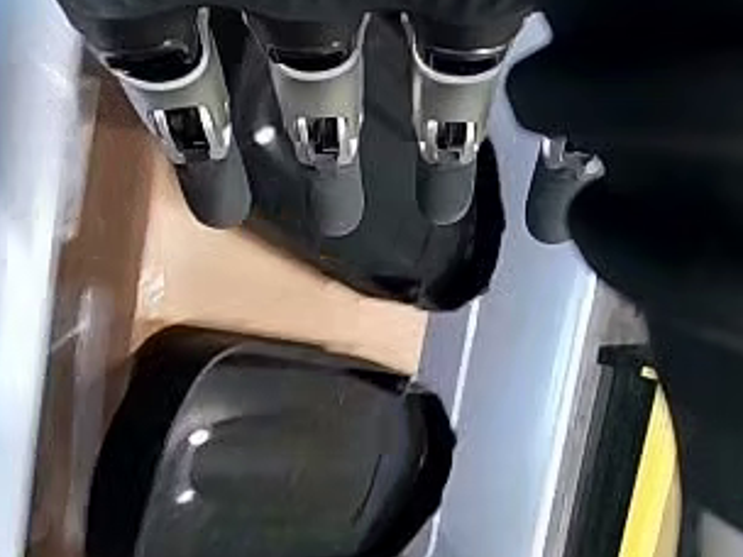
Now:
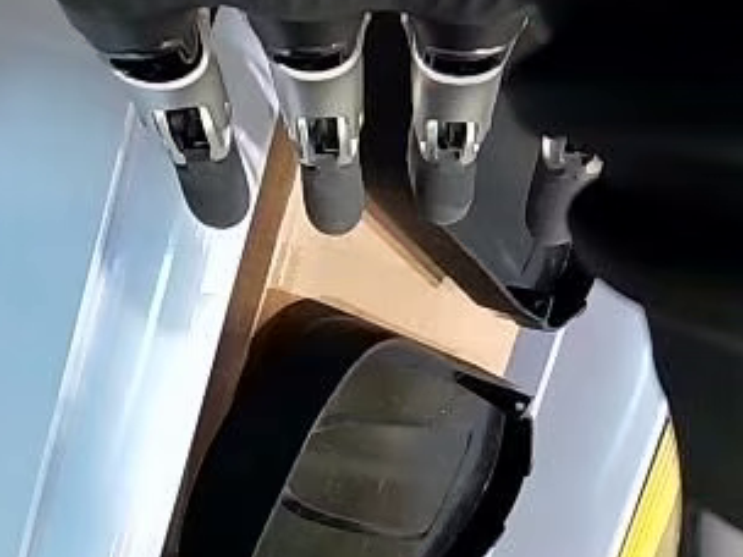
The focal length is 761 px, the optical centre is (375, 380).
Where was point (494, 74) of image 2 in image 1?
on the gripper
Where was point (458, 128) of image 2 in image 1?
on the gripper
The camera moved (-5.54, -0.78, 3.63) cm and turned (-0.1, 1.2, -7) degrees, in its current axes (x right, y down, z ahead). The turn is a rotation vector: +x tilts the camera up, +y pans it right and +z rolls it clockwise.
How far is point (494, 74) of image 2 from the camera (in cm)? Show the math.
Match in image 1: it moves with the camera, so can't triangulate
Depth by eye: about 14.1 cm
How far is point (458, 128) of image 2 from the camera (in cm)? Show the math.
Match in image 1: it moves with the camera, so can't triangulate
Depth by eye: about 15.3 cm
